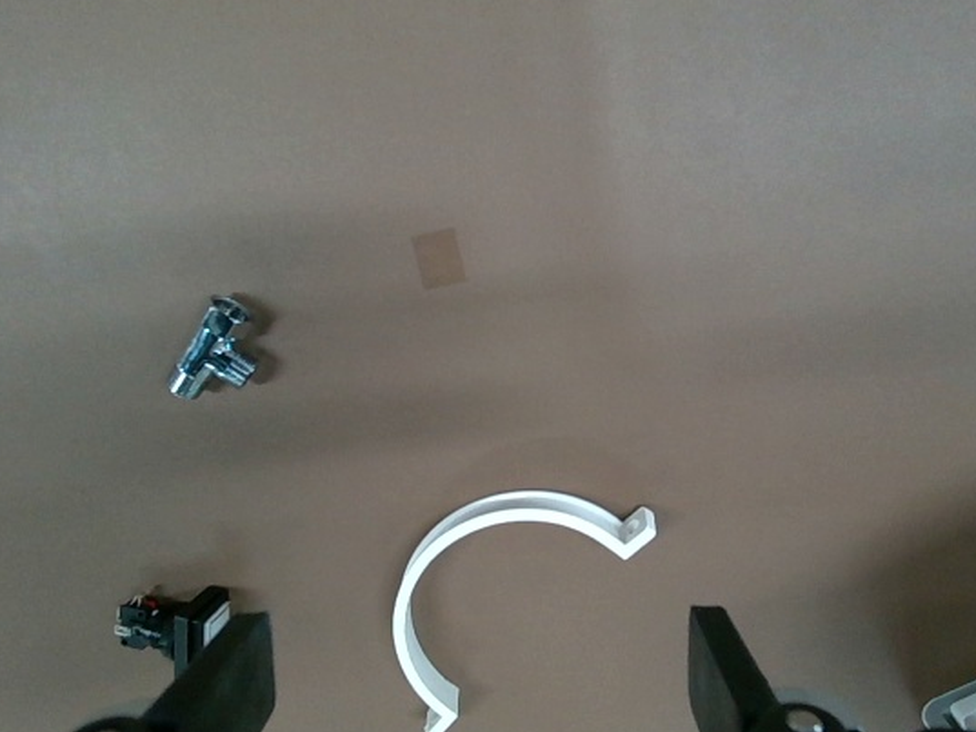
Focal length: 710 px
Could you work out how far sideways the hand has to go to line up with the white curved clip at (549, 507)?
a: right: 22 millimeters
b: left: 22 millimeters
-> a
Along the direction of approach, how far does the white curved clip at (549, 507) lie ahead of the tips?
a: 123 millimeters
b: 498 millimeters
c: 61 millimeters
d: 248 millimeters
-> d
